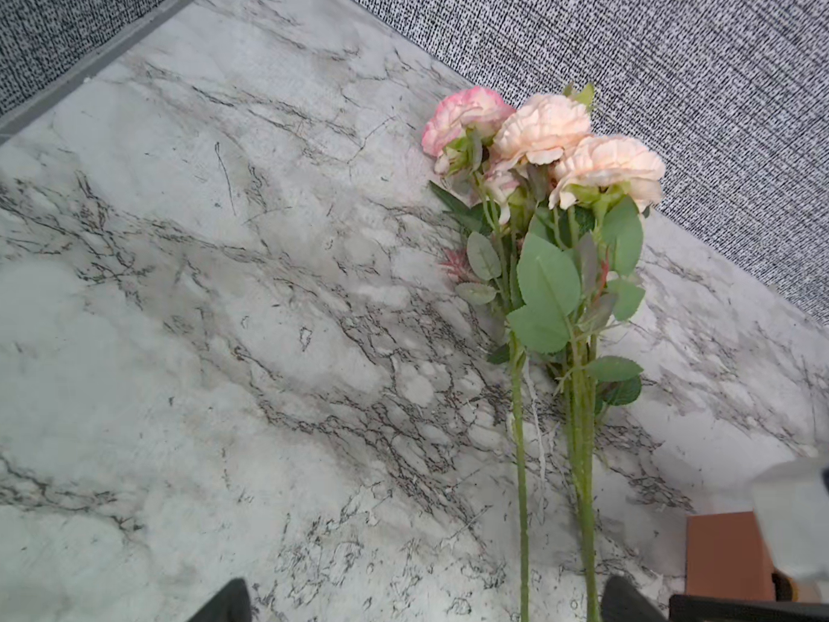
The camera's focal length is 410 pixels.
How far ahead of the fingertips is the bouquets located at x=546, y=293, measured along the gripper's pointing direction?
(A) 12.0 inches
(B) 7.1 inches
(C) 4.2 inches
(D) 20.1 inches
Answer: (B)
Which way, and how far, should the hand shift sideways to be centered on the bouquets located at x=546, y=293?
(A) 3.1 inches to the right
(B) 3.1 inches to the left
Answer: (A)
